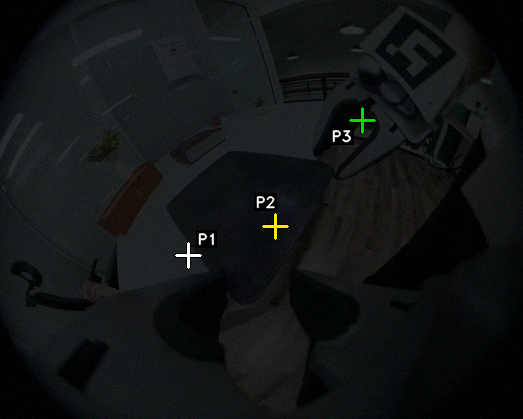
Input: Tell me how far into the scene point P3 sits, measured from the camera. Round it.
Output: 12 centimeters
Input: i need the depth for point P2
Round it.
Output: 13 centimeters
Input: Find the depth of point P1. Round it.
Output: 14 centimeters
